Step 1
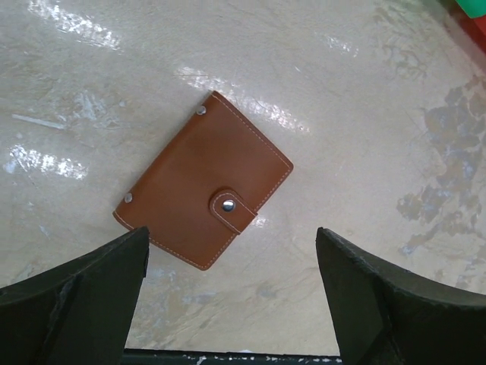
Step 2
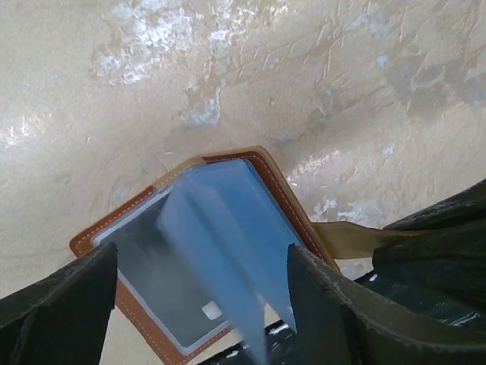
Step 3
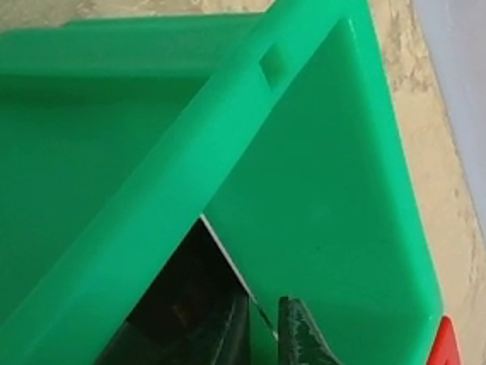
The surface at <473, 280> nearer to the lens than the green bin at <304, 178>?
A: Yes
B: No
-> B
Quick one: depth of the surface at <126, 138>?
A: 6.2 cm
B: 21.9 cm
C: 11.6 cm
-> C
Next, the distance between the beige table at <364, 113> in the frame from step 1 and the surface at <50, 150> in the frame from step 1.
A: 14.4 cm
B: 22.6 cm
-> B
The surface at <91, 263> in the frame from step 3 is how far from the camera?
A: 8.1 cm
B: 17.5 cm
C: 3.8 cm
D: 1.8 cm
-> A
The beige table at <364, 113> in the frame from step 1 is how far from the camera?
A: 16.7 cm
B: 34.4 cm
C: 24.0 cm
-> C
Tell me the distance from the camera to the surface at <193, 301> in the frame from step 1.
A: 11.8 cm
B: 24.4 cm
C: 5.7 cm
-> B
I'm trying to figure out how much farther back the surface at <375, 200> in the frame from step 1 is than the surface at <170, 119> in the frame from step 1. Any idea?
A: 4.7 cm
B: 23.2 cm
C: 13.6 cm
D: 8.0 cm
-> D
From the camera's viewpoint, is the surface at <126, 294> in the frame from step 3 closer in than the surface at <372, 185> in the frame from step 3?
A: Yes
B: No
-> A
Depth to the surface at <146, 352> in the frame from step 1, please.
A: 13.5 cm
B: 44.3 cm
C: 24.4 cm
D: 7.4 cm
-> C
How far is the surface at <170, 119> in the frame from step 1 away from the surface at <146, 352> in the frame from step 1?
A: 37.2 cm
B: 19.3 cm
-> B
